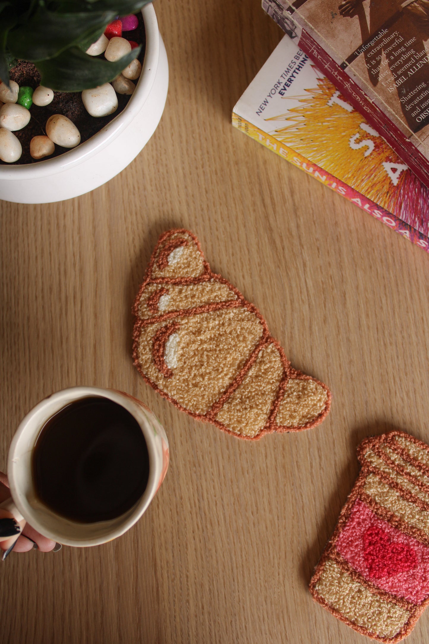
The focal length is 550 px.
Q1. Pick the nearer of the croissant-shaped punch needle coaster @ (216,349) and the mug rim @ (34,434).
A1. mug rim

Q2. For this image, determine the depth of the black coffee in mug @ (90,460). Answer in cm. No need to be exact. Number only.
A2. 32

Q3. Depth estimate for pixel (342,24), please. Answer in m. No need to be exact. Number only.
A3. 0.31

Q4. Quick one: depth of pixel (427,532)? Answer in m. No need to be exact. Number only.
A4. 0.33

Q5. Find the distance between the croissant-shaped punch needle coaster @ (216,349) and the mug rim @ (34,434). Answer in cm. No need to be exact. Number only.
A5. 12

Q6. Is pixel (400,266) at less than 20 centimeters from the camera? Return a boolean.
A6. false

